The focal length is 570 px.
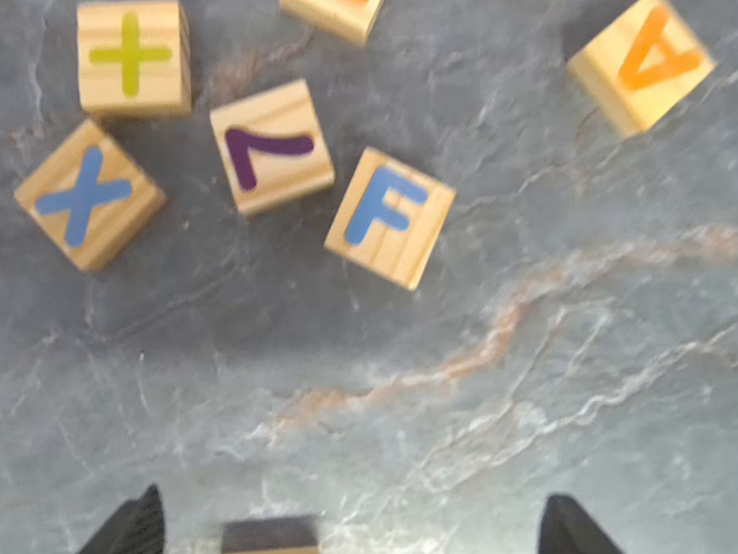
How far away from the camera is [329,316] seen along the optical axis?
0.589 feet

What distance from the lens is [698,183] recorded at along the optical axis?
0.190 meters

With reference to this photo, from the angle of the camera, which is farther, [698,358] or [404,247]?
[698,358]

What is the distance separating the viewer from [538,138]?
18.5 centimetres

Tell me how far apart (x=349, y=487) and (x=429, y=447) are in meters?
0.027

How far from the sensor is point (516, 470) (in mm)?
186

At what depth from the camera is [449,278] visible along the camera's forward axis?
0.600 feet

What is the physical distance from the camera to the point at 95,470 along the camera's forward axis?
17.4 cm

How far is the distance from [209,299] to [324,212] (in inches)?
1.73

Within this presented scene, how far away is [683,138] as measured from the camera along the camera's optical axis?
7.47 inches

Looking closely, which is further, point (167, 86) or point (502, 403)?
point (502, 403)

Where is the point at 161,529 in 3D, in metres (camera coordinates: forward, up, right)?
(0.101, -0.040, -0.036)

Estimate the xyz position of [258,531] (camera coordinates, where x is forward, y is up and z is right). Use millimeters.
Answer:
(179, -71, -34)

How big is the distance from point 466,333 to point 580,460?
0.050 meters

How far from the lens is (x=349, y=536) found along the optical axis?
0.595 ft

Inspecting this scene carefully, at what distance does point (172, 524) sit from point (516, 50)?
0.176 meters

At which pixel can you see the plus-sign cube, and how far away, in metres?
(135,57), 0.158 metres
